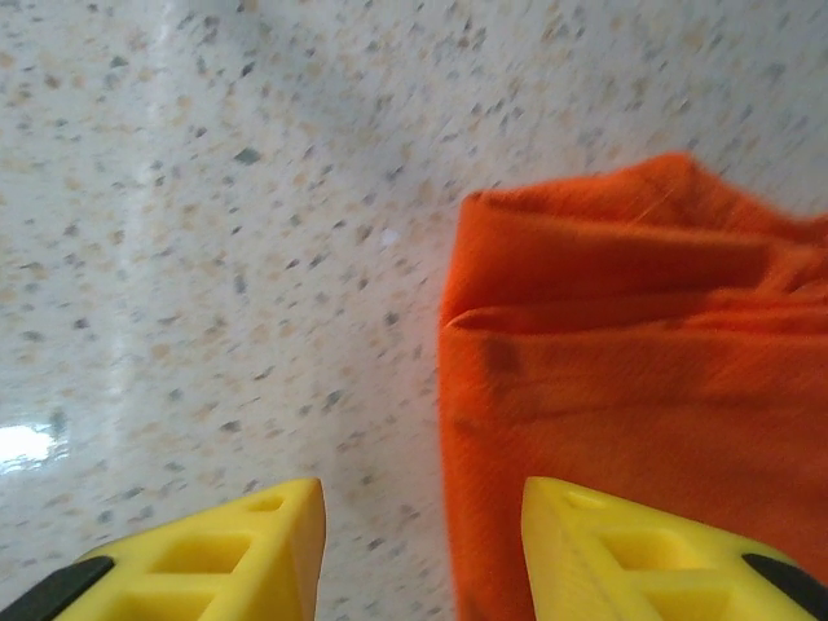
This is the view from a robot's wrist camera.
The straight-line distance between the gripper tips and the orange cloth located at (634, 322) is 0.066 m.
